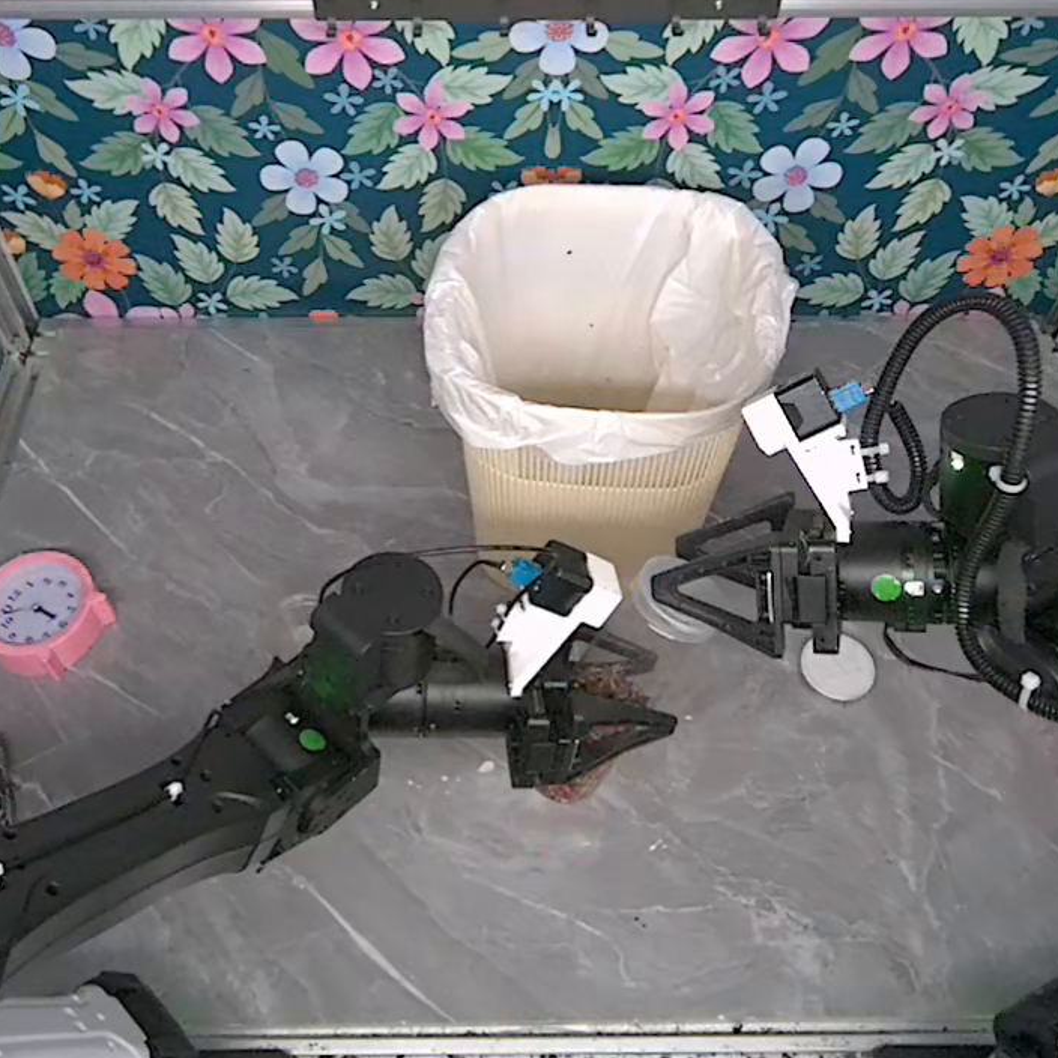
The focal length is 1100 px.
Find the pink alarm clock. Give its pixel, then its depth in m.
(36, 613), 0.973 m
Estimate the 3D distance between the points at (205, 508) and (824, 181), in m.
0.707
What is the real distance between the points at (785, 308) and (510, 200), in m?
0.239
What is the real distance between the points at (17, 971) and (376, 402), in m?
0.755
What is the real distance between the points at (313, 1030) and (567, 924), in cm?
20.0
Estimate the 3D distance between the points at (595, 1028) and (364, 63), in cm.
82.7
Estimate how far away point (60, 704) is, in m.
0.948
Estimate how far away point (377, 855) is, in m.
0.867
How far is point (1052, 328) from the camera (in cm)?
124.3
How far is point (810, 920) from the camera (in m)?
0.834
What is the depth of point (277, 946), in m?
0.828
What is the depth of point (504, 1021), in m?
0.801
